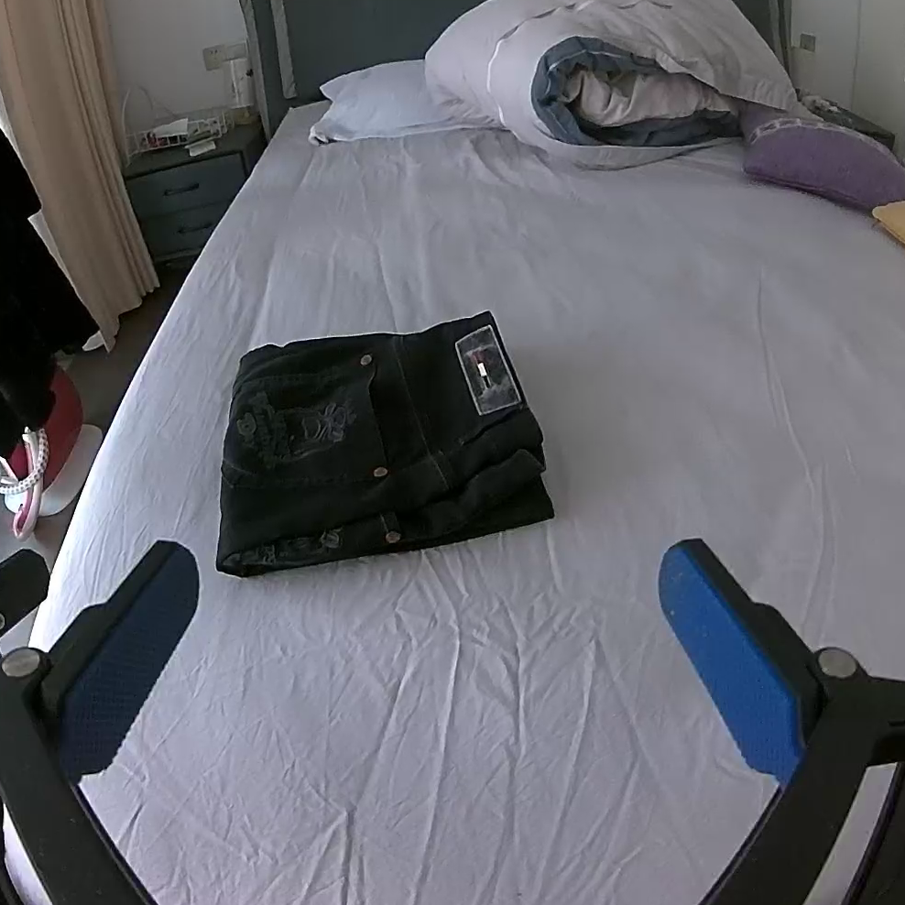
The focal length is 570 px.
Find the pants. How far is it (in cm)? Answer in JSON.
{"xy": [376, 446], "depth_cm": 41.7}
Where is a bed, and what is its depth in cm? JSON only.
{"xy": [608, 707], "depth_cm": 26.9}
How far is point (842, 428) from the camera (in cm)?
41.3
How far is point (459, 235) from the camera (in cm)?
78.3
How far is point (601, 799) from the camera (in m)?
0.225
